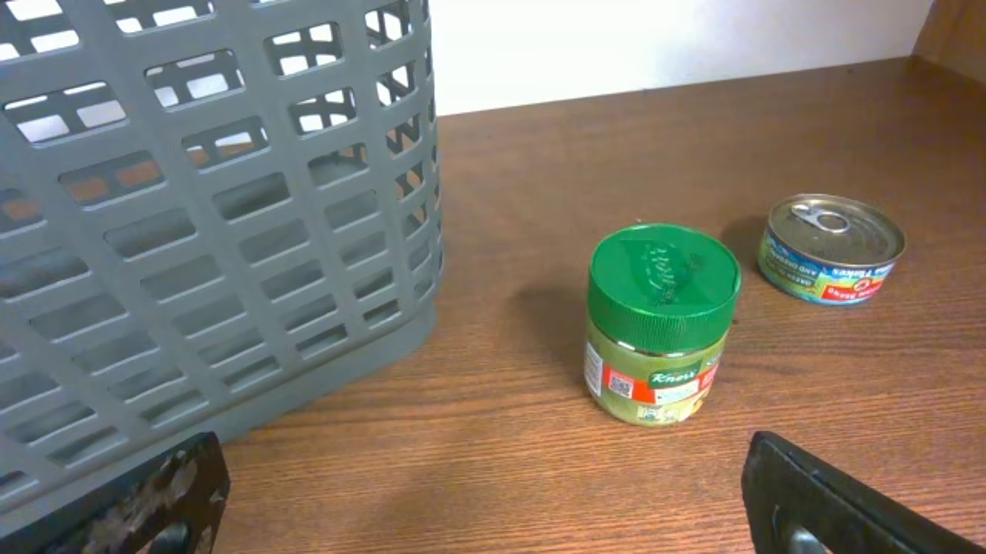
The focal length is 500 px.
Input: For my lab report, what is the width of the green-lidded jar?
A) 9.7 cm
B) 6.0 cm
Output: B
Input: Can you estimate how long the green-lidded jar is?
A) 5.4 cm
B) 10.0 cm
C) 18.4 cm
Output: B
Input: How much distance separates the camera from the tin can?
A) 17.3 cm
B) 30.4 cm
C) 9.8 cm
Output: B
Input: Find the real distance, not the image one, between the green-lidded jar near (x=663, y=322) and the tin can near (x=834, y=245).
A) 11.5 cm
B) 17.6 cm
Output: B
Input: From where this photo was taken, how far away is the green-lidded jar?
A) 33.3 cm
B) 20.5 cm
Output: B
